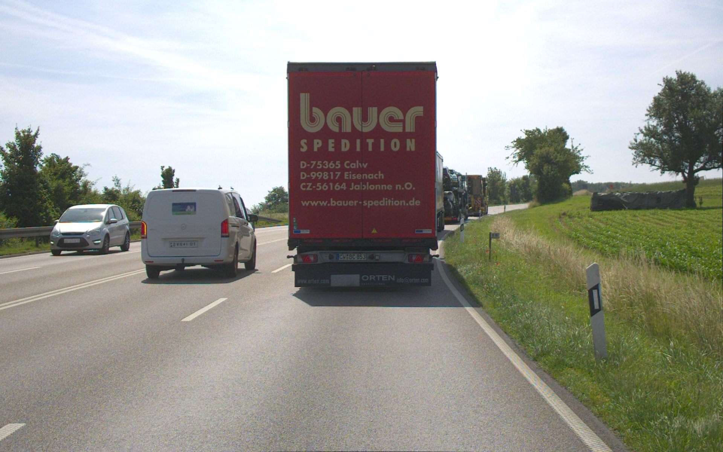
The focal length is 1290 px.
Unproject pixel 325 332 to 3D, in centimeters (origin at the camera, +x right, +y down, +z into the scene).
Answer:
(-40, 131, 1534)

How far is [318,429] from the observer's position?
8897mm

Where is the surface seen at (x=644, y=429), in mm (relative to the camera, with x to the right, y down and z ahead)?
(1884, 1366, 8519)

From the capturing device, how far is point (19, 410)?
9688mm

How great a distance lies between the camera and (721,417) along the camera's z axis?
8896 mm

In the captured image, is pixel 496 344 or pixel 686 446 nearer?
pixel 686 446

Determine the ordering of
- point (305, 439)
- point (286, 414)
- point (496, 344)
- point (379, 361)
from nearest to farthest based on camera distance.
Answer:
point (305, 439) → point (286, 414) → point (379, 361) → point (496, 344)

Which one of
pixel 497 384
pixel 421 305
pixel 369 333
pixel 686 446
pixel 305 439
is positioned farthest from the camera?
pixel 421 305

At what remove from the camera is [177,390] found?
1080cm

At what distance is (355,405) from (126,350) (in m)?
4.30

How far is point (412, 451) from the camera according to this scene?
7996mm

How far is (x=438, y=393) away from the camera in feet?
34.5

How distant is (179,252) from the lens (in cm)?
2488

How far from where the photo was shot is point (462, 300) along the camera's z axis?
20.3m

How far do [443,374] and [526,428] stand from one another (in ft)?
9.44

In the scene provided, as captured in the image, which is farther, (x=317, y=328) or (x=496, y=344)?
(x=317, y=328)

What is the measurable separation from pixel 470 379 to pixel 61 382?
3570 mm

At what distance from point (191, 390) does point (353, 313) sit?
7.41m

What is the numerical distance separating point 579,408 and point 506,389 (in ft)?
3.43

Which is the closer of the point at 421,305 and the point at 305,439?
the point at 305,439

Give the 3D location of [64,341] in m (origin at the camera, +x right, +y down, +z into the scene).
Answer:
(-3.33, 1.35, 14.60)

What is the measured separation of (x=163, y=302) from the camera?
2005cm

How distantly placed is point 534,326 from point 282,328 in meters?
3.15
